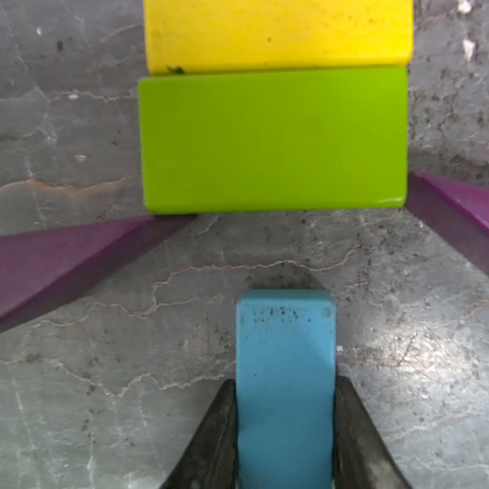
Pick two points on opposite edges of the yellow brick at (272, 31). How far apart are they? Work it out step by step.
Actual size ~ 5.9 cm
Edges: (145, 31), (413, 31)
Size in the image = 413 - 145 = 268 px
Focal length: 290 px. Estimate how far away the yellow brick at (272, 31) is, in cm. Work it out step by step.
Distance = focal length * actual size / size in the image = 290 * 5.9 / 268 = 6.4 cm
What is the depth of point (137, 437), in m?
0.10
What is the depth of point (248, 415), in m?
0.08
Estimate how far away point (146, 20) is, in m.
0.06
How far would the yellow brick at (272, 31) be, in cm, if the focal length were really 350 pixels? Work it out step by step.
Distance = focal length * actual size / size in the image = 350 * 5.9 / 268 = 7.7 cm
